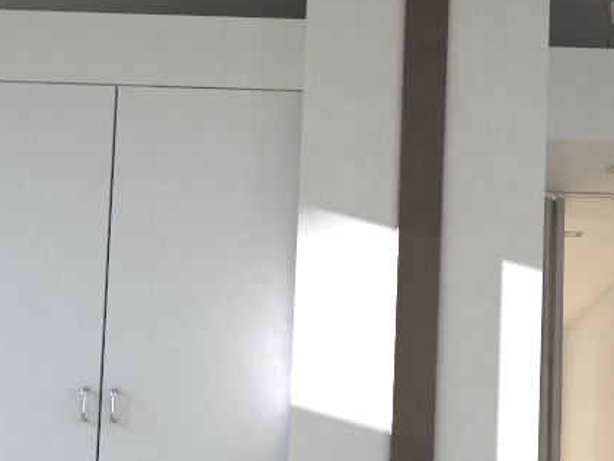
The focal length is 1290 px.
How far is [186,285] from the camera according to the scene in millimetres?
4379

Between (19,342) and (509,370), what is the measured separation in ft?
5.37

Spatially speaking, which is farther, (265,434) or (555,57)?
(555,57)

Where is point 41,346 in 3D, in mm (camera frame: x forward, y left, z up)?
(4353, 893, -393)

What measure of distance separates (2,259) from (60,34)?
803mm

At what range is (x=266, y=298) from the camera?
4359 millimetres

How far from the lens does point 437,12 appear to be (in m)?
4.37

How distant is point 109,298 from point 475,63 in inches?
56.8

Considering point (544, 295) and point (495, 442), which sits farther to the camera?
point (544, 295)

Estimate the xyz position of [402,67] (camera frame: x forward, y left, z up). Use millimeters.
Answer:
(4355, -314, 527)

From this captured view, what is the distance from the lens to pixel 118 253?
4.41 metres

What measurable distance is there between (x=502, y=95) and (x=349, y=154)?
54 centimetres

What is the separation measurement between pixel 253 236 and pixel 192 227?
8.2 inches

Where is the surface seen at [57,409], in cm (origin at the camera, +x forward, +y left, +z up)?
(430, 84, -60)

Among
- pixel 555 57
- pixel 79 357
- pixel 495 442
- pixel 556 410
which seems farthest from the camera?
pixel 556 410

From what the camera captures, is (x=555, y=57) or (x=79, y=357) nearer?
(x=79, y=357)

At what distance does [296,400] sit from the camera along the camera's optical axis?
4132mm

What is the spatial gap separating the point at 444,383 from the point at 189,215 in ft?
3.41

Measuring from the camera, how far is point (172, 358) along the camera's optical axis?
4326 millimetres

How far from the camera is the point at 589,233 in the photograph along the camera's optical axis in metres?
6.67

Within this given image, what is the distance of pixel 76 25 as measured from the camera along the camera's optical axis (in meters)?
4.59

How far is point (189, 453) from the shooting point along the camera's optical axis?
4.26 meters

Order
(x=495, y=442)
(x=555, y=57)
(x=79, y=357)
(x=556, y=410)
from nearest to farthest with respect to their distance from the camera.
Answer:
(x=495, y=442), (x=79, y=357), (x=555, y=57), (x=556, y=410)
